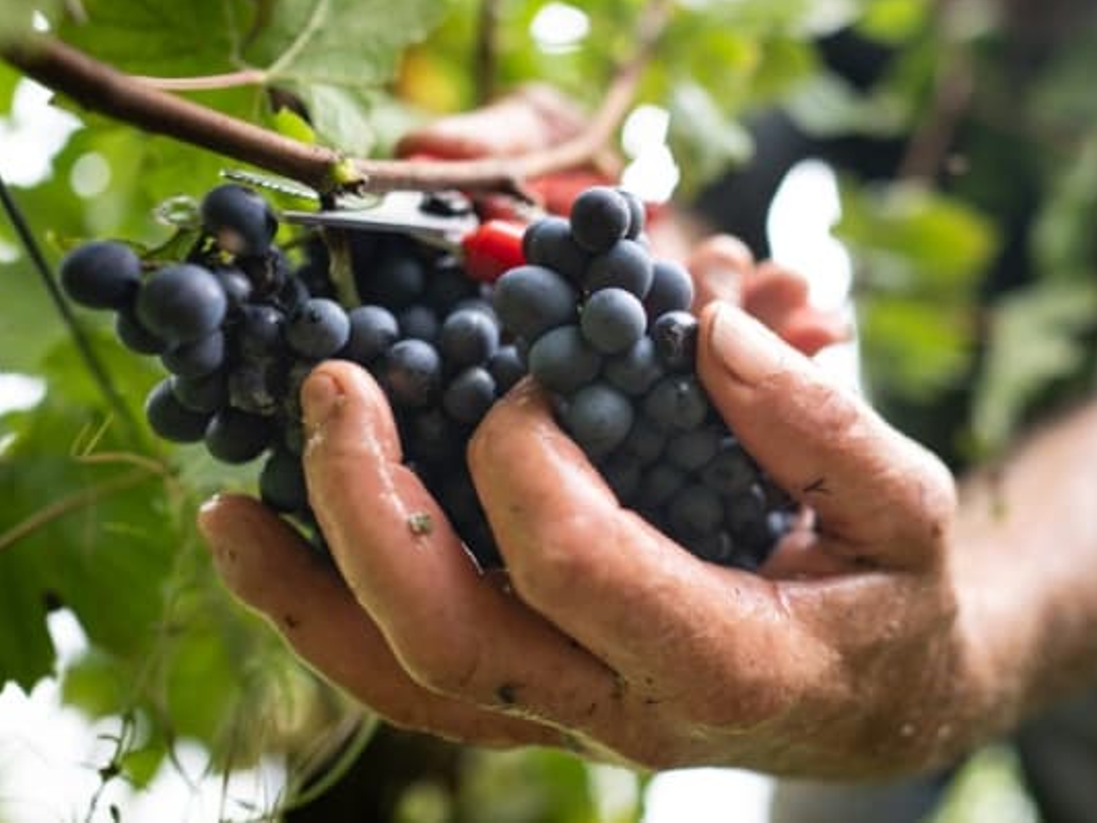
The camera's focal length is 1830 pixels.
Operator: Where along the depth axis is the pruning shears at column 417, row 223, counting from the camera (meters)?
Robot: 0.417 m.
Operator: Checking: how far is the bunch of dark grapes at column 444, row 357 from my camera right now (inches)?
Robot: 16.0 in.
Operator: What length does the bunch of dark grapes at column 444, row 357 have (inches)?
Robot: 6.5 in.
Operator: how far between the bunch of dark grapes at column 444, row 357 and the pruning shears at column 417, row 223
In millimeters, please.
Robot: 34 mm.
